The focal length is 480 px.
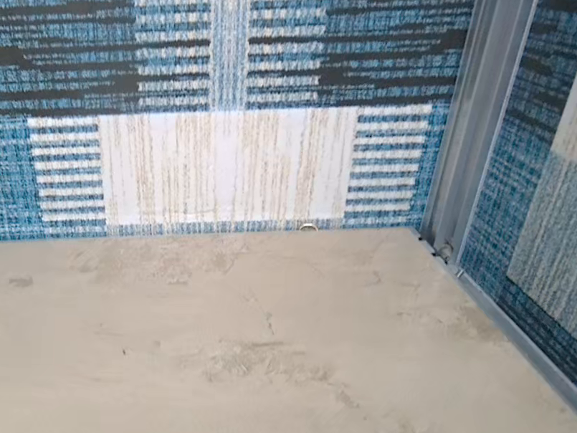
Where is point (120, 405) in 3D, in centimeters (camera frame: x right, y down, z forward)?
(-10.5, 11.1, 28.1)

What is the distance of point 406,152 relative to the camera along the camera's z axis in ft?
1.781

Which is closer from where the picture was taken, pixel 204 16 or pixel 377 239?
pixel 204 16

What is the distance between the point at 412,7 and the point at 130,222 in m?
0.324

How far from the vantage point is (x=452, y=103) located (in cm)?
53.0

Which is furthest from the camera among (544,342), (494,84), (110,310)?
(494,84)

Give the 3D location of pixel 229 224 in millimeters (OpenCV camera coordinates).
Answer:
(-67, 9, 526)

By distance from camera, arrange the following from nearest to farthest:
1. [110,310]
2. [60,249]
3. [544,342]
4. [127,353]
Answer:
1. [127,353]
2. [110,310]
3. [60,249]
4. [544,342]

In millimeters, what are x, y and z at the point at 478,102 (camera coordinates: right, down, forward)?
(161, -94, 510)

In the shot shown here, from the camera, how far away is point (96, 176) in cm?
47.2

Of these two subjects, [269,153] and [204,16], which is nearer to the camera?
[204,16]

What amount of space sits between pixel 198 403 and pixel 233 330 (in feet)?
0.242

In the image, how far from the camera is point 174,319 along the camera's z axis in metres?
0.361

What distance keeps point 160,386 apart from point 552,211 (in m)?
0.338

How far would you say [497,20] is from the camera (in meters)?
0.485

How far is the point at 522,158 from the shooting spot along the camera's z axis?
0.488 metres

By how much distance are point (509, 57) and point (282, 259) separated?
0.829 feet

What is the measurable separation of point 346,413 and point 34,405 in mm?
193

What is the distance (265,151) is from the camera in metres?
0.506

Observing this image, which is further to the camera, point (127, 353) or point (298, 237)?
point (298, 237)

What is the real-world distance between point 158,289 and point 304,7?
0.881ft

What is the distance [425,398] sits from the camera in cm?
32.9

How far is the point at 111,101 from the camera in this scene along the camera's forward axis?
449mm
